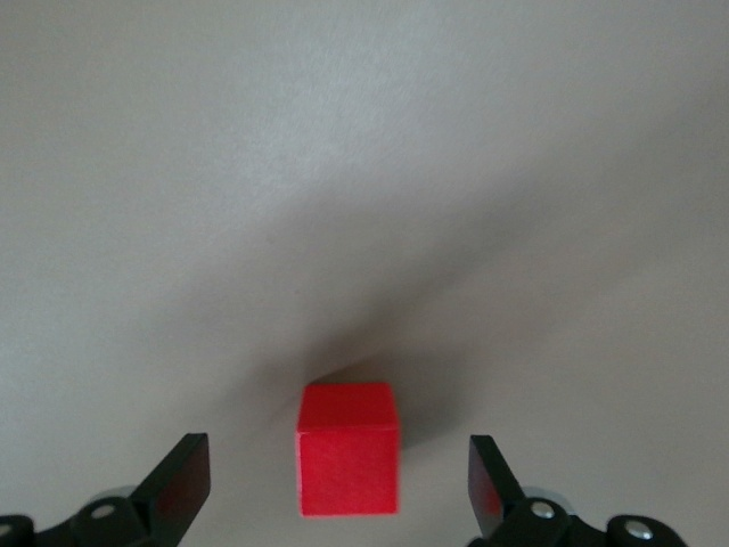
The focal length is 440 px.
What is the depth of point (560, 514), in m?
0.103
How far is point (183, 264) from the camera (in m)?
0.228
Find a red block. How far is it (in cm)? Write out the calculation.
Pixel: (347, 430)
Endpoints: (346, 384), (349, 516)
Size in the image = sqrt((349 - 346)^2 + (516 - 384)^2) = 132 px
Real size: about 6.3 cm
Depth = focal length * real size / size in the image = 440 * 6.3 / 132 = 21.0 cm
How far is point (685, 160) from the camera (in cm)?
23.3
